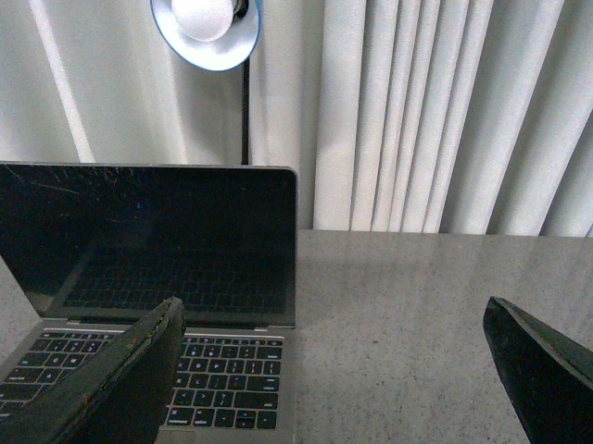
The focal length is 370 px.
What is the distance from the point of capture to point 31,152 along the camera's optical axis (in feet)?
1.975

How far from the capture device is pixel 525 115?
1.865 feet

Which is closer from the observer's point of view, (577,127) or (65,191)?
(65,191)

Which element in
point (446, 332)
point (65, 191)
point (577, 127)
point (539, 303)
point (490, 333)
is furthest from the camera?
point (577, 127)

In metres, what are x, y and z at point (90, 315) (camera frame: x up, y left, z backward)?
(-0.106, 0.245, -0.435)

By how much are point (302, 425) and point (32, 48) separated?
2.047 feet

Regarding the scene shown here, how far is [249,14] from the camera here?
386 millimetres

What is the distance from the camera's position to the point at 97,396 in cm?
6.4

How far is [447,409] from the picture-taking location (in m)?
0.351

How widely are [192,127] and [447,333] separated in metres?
0.455

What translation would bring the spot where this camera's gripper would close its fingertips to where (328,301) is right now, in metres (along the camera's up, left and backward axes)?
(-0.076, -0.034, -0.385)

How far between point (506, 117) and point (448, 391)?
0.390 metres

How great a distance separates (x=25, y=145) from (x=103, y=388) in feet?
2.244

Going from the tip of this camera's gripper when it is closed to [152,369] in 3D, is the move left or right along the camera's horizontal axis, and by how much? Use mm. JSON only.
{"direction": "left", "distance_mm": 40}

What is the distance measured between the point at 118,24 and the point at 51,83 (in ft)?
0.483

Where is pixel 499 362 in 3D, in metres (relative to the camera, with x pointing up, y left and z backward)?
(-0.035, -0.052, -0.094)

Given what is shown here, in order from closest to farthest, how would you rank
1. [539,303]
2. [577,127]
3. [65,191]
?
[65,191]
[539,303]
[577,127]

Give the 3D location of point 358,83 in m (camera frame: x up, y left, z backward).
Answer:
(0.192, -0.082, -0.493)

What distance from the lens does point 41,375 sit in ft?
1.234

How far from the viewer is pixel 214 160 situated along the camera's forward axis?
0.612 meters

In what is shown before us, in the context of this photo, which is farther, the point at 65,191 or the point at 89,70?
the point at 89,70

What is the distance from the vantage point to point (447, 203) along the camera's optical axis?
2.123 ft

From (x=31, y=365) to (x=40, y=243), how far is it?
134mm

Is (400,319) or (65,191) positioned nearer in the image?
(65,191)

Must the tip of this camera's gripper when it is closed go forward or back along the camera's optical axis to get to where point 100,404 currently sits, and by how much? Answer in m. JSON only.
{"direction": "back", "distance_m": 0.036}

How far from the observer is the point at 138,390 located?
7.7 centimetres

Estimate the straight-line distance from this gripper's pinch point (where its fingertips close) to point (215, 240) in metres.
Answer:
0.271
